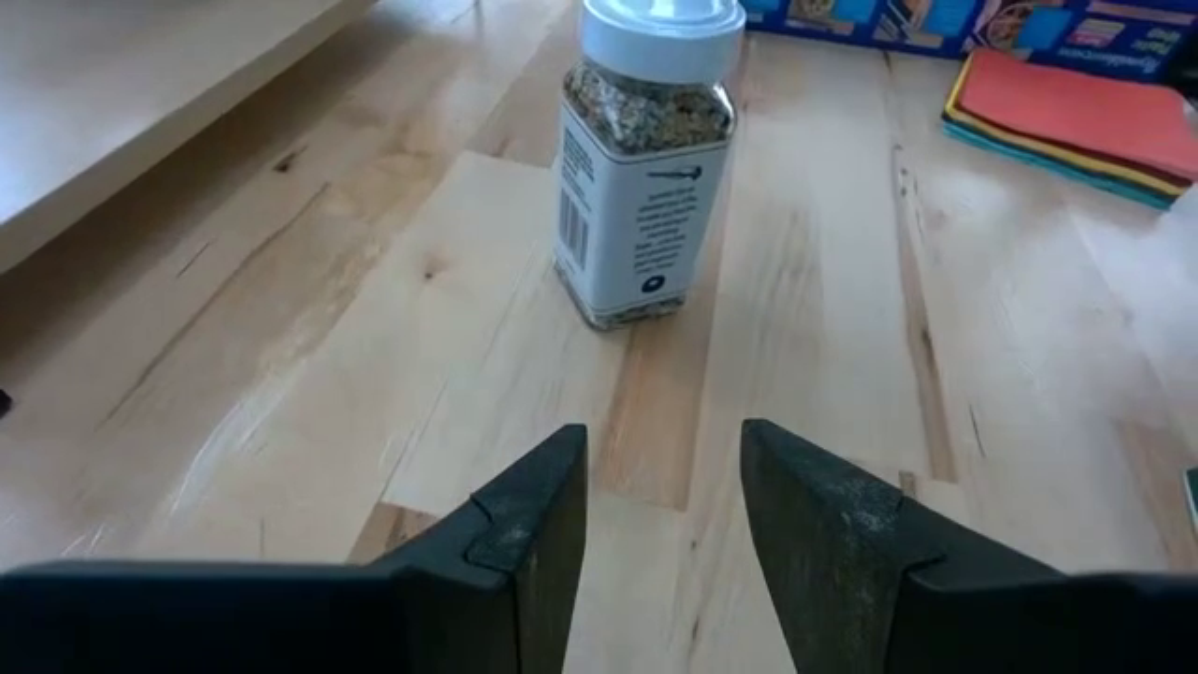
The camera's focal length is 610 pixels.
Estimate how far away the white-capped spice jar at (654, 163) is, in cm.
19.5
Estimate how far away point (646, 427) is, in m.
0.202
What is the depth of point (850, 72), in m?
0.411
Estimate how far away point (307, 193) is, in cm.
26.7
